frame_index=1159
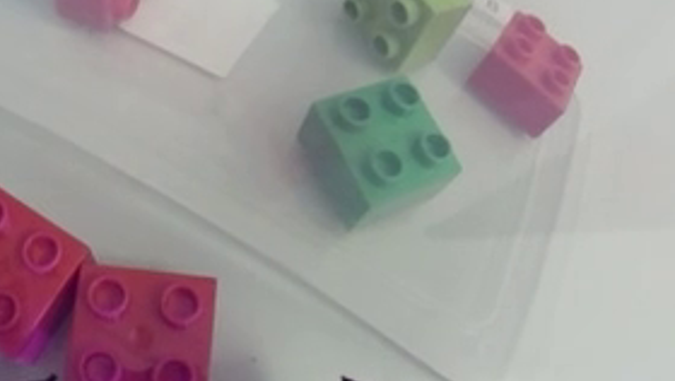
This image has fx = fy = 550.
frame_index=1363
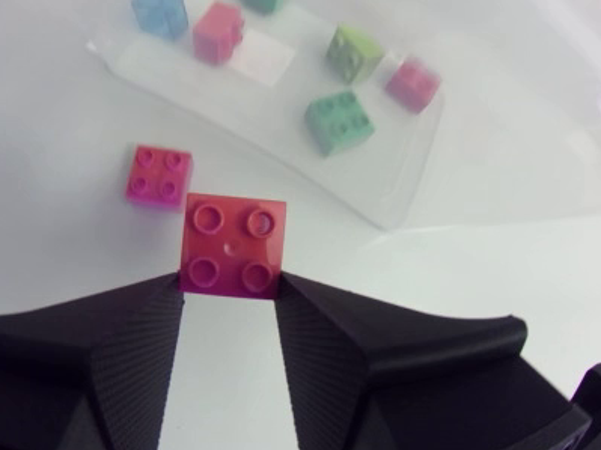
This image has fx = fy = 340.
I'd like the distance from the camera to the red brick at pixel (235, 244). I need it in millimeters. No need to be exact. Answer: 102 mm.
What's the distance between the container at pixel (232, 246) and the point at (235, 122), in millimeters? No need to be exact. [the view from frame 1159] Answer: 39 mm.
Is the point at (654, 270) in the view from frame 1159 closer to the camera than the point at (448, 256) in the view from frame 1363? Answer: Yep.
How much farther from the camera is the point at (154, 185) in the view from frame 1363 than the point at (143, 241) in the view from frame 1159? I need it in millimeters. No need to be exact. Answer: 33 mm.
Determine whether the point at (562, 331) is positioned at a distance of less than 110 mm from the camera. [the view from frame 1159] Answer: Nope.
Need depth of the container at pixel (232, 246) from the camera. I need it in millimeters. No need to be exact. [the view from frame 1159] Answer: 144 mm.
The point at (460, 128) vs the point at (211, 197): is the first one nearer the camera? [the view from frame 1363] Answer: Nope.
